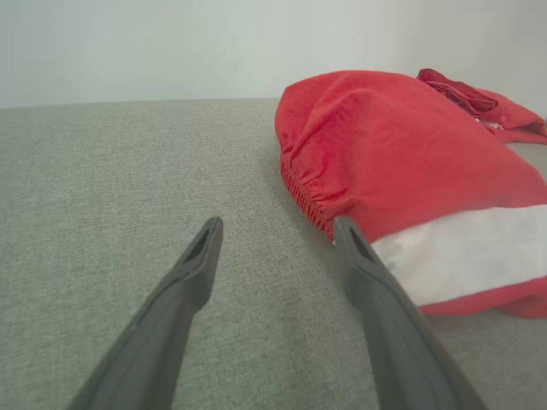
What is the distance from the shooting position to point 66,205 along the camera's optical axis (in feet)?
0.54

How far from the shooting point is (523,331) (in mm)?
151

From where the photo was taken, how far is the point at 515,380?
13.0cm

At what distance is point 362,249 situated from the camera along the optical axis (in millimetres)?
91

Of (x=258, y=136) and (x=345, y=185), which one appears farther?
(x=258, y=136)

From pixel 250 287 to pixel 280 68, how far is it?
502mm

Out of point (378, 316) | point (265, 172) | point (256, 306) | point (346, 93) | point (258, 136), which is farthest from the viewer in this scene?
point (258, 136)

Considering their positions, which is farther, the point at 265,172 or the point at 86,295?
the point at 265,172

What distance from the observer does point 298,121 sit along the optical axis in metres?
0.19

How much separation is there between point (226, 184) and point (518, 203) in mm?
185

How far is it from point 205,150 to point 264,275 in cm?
13.0

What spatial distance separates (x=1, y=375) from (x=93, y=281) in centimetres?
4.9

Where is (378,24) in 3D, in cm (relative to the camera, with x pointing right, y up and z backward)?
(21.5, 37.0, -56.3)

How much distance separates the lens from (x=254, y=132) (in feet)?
0.91

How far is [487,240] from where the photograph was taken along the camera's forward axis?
0.14m

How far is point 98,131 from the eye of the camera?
0.24m

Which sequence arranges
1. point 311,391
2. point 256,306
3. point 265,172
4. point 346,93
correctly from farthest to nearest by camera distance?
point 265,172
point 346,93
point 256,306
point 311,391

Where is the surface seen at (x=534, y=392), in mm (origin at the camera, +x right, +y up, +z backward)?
(134, -96, -127)

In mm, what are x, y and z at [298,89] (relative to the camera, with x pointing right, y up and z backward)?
(18, 83, -199)

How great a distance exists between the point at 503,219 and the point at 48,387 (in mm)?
229

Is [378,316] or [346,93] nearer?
[378,316]

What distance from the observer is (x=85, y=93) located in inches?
16.99

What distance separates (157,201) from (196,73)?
15.16 inches
